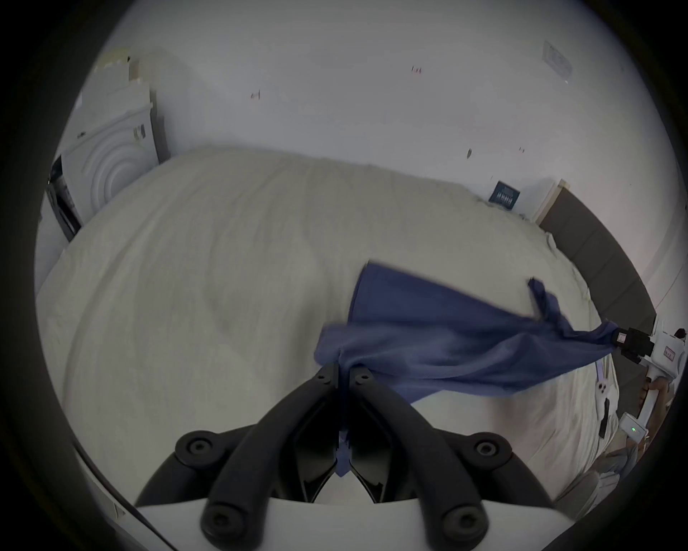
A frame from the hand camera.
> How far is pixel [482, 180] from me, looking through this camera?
0.776 m
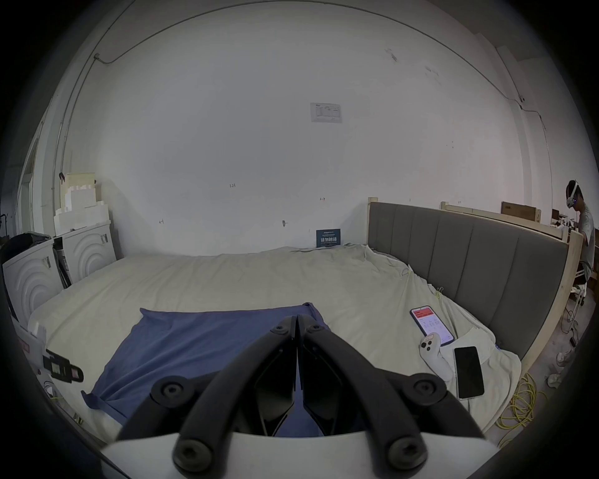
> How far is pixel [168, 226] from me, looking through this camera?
1.128 m
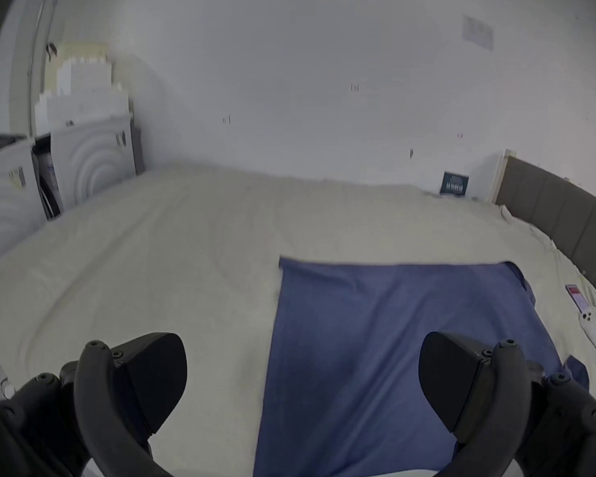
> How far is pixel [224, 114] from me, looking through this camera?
1.042 m
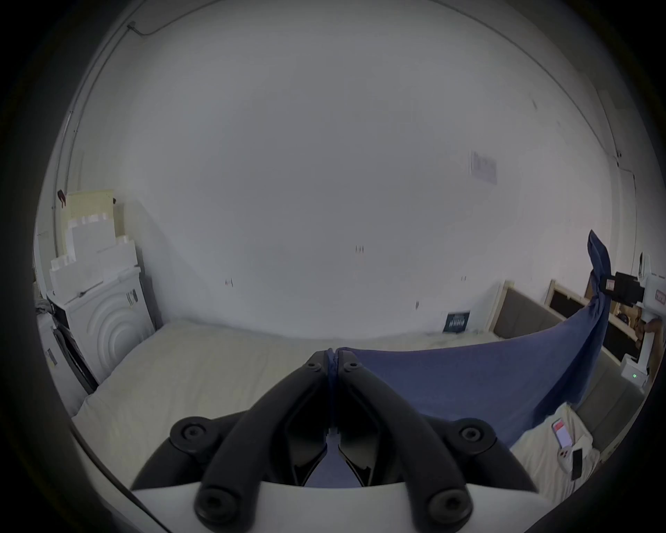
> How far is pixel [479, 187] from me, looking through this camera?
0.786 m
